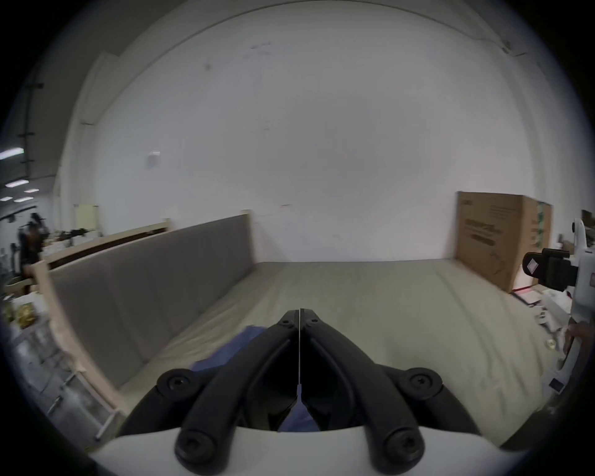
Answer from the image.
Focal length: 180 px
Q1. Please tell me the depth of the point at (247, 88) as seen from the camera. Answer in cm.
A1. 99

Q2. What's the range from the camera to the point at (163, 323), in cm?
A2. 43

Q3. Seen from the camera, which is farther off, the point at (184, 248) or the point at (284, 140)?
A3. point at (284, 140)

Q4. Is the point at (251, 134) nearer the camera than the point at (186, 243) is? True or false?
A4. False.

Q5. From this vantage point, how far off is the point at (197, 290), in cm?
A5. 63

